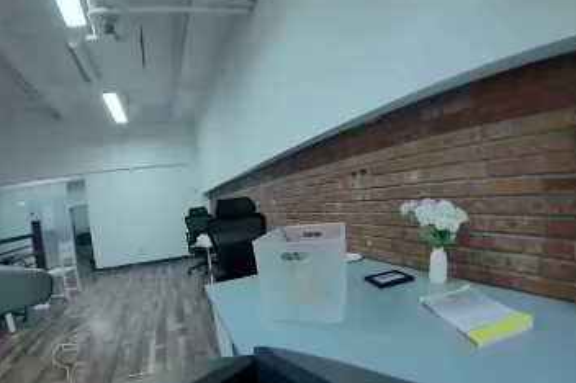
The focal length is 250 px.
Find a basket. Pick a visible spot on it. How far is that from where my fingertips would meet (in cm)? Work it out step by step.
Where the fingertips would meet: pixel (243, 338), depth ~ 10.7 cm
Basket: pixel (305, 274), depth ~ 62.0 cm
Forward = object depth - fingertip depth = 62.0 - 10.7 = 51.3 cm
Right of the fingertips ~ 12.7 cm
Down from the fingertips ~ 8.0 cm
Distance = sqrt(forward**2 + right**2 + down**2) = sqrt(51.3**2 + 12.7**2 + 8.0**2) = 53.5 cm
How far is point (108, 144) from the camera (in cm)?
440.2
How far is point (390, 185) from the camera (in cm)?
99.7
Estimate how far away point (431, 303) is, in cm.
59.1
